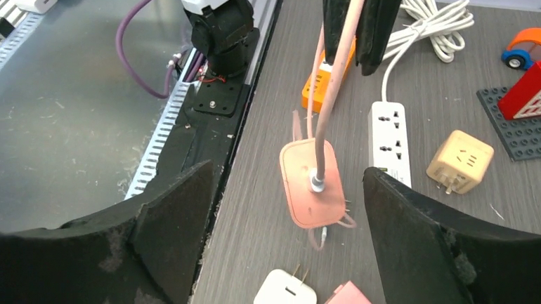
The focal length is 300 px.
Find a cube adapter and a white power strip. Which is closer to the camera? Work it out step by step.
Cube adapter: at (459, 160), depth: about 38.5 cm
White power strip: at (390, 139), depth: about 43.3 cm
Compare the depths: 38.5 < 43.3
Closer: cube adapter
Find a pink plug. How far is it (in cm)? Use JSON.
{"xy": [311, 184], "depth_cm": 13.0}
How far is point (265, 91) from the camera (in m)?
0.518
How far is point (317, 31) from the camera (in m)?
0.585
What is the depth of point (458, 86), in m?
0.512
